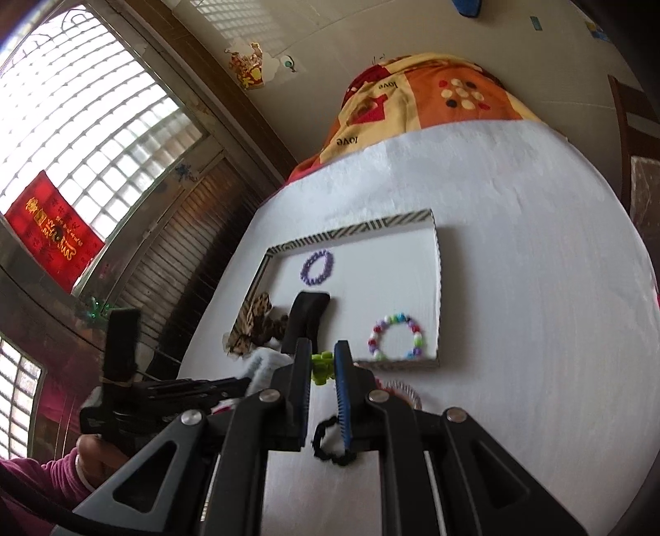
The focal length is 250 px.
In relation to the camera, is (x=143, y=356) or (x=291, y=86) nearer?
(x=143, y=356)

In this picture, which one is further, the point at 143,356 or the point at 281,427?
the point at 143,356

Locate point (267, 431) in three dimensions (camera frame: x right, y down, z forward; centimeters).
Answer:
(-1.6, 4.6, 6.8)

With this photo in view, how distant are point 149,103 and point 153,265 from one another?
50.6 centimetres

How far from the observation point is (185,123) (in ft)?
1.973

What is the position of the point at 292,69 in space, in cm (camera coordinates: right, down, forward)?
(-8.5, -68.5, 60.0)

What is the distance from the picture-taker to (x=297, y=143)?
87.0cm

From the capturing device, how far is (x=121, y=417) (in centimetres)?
12.2

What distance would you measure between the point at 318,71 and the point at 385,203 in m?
0.548

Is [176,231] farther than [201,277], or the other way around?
[201,277]

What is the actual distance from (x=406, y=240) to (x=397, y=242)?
0.015 meters

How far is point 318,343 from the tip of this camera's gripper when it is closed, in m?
0.222

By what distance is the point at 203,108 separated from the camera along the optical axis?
0.638 meters

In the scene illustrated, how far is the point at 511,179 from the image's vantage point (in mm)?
306

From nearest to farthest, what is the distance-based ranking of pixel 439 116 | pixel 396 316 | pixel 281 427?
pixel 281 427, pixel 396 316, pixel 439 116

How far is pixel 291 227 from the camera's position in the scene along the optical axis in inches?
22.66

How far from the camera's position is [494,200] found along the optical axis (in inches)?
12.36

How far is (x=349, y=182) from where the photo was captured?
497 mm

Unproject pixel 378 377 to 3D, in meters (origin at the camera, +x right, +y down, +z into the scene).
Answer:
(0.069, 0.110, 0.271)

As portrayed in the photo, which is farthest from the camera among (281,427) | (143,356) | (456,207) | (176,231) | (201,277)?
(201,277)

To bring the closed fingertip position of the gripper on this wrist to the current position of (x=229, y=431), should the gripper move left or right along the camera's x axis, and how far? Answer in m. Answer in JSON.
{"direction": "left", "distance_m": 0.027}

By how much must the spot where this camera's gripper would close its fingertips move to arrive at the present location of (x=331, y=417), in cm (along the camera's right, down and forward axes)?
(1.3, 11.6, 12.6)

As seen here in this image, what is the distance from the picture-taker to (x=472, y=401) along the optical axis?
0.653ft

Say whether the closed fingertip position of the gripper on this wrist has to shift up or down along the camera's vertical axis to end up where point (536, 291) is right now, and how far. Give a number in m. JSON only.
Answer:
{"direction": "up", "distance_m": 0.025}

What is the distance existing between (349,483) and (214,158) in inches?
34.01

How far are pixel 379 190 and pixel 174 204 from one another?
53.5cm

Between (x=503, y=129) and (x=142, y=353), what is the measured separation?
0.962 m
